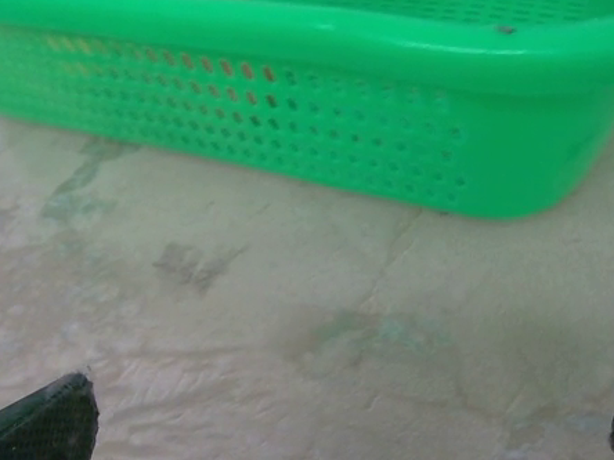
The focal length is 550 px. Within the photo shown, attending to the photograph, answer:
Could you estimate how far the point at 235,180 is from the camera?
0.233 meters

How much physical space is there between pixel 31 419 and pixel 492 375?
0.123 metres

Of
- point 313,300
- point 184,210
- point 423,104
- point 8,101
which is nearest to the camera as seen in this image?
point 423,104

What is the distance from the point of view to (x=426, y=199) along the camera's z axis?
7.42 inches

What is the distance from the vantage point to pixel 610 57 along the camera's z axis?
95 mm

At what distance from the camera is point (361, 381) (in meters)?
0.166

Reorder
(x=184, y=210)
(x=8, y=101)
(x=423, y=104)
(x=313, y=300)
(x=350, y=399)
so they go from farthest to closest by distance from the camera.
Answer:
(x=8, y=101)
(x=184, y=210)
(x=313, y=300)
(x=350, y=399)
(x=423, y=104)

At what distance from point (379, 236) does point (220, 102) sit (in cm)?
7.3

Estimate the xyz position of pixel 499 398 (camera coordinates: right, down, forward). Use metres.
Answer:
(0.056, 0.049, 0.154)

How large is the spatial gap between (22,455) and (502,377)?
12.5cm

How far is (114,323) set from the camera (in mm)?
200

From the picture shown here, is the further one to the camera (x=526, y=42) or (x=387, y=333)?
(x=387, y=333)

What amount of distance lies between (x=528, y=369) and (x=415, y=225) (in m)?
0.065

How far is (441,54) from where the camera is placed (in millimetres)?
105

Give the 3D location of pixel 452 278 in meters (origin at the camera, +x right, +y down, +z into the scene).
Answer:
(0.050, 0.016, 0.181)

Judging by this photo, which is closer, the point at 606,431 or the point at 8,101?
the point at 606,431

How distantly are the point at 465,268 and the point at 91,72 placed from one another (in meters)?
0.149

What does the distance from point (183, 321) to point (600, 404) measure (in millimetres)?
135

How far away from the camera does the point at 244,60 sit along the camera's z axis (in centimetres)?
15.5

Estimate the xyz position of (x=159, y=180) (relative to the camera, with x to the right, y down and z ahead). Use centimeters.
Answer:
(-6.4, -2.2, 24.3)

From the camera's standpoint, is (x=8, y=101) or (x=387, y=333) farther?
(x=8, y=101)

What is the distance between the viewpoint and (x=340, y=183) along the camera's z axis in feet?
0.669

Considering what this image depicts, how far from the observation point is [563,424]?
14.5 cm
